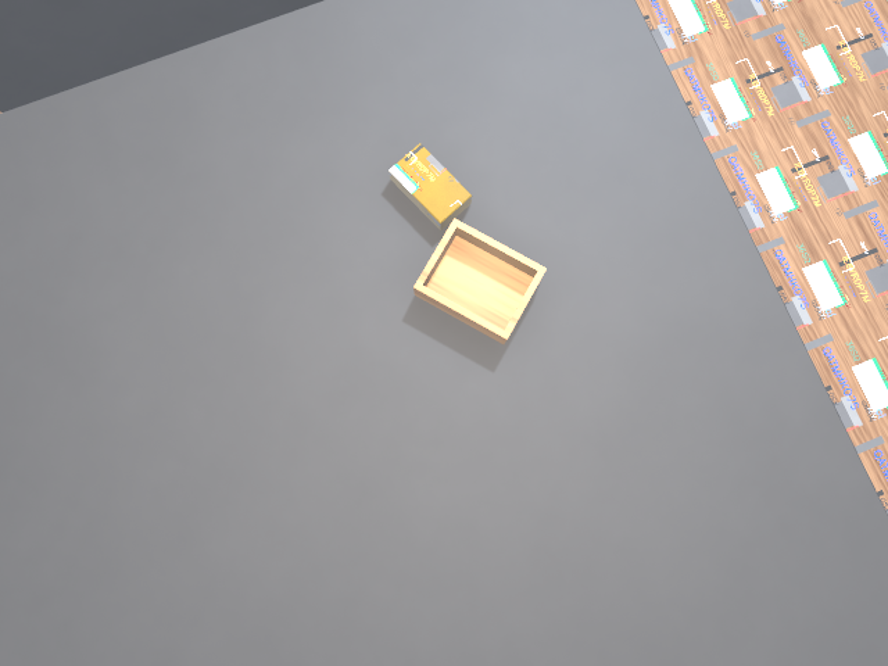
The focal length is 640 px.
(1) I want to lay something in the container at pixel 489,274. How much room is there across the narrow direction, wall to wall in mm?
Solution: 55
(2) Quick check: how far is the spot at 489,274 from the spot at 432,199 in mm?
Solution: 76
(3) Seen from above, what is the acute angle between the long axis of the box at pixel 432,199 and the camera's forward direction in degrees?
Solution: 44
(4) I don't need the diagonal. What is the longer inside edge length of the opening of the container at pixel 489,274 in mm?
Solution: 73
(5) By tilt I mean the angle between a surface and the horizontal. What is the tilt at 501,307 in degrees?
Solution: 0
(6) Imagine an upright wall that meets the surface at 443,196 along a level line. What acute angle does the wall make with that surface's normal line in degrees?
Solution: 0
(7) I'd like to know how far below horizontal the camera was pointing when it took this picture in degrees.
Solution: 81
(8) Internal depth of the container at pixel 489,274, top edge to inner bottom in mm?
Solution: 22
